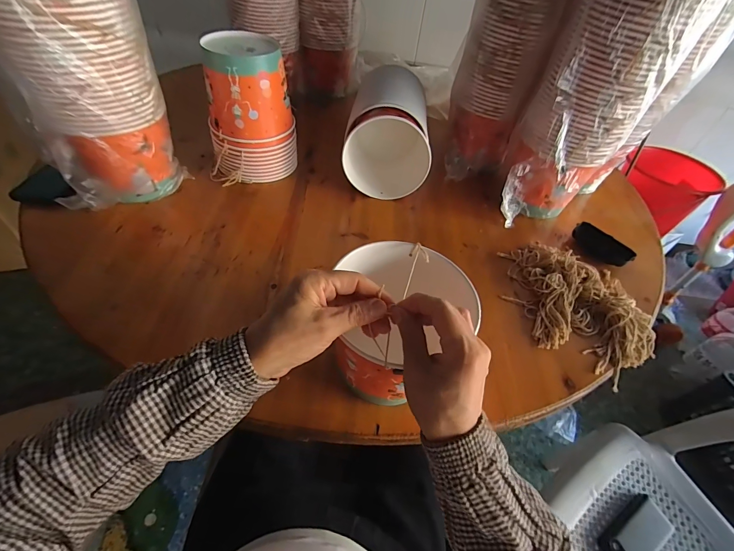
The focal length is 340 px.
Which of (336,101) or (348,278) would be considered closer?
(348,278)

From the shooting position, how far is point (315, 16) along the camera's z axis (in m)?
0.84

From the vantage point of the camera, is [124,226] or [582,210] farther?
[582,210]

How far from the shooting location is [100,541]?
842 millimetres

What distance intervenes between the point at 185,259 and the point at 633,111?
0.73 metres

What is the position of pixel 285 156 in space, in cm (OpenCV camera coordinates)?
(-17.1, -24.9, 70.5)

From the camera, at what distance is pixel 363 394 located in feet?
1.35

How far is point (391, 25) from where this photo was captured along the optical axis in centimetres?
174.6

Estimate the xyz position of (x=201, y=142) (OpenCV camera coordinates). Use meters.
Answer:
(-0.380, -0.304, 0.772)

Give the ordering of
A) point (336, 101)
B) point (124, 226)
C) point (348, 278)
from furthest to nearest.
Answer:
point (336, 101)
point (124, 226)
point (348, 278)

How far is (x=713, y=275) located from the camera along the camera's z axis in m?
1.76

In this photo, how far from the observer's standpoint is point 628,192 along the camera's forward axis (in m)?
0.81

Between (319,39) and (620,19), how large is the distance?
68.7 cm

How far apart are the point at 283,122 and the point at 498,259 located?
480 mm

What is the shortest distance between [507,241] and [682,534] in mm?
691

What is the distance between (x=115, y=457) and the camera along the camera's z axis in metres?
0.24

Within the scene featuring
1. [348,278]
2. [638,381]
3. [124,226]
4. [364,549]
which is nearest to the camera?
[348,278]

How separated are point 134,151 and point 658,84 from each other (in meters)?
0.79

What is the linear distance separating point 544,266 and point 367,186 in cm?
36.4

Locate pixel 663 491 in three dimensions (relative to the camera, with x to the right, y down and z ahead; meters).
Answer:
(0.623, 0.455, 0.710)

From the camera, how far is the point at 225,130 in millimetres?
621

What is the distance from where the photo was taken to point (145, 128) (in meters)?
0.54

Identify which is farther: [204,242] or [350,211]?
[350,211]
